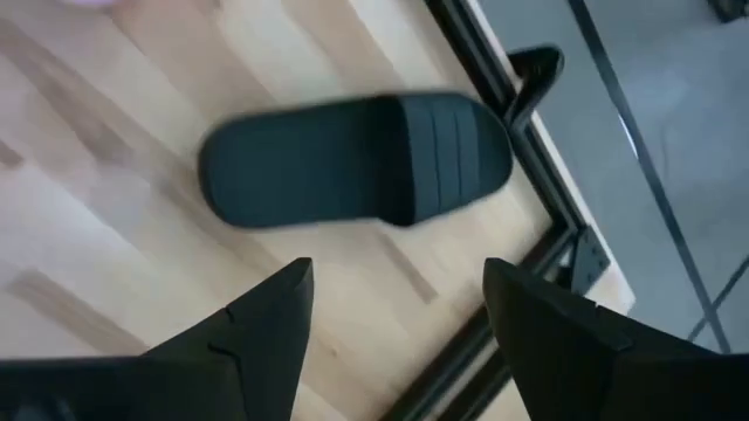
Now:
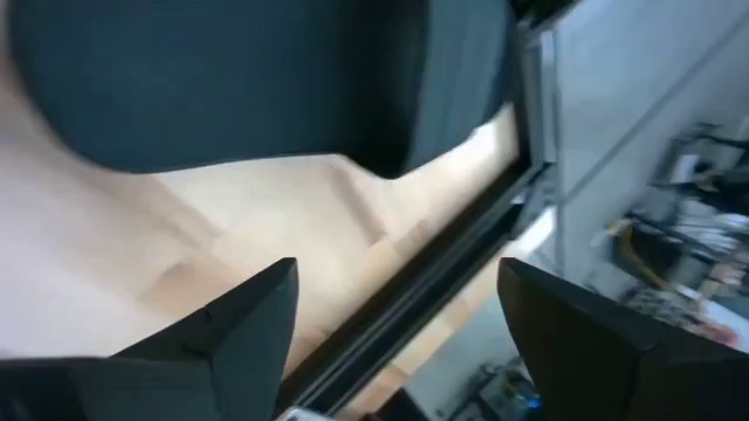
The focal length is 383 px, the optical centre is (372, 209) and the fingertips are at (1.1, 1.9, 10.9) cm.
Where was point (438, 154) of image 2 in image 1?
[444, 210]
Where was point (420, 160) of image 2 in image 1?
[428, 213]
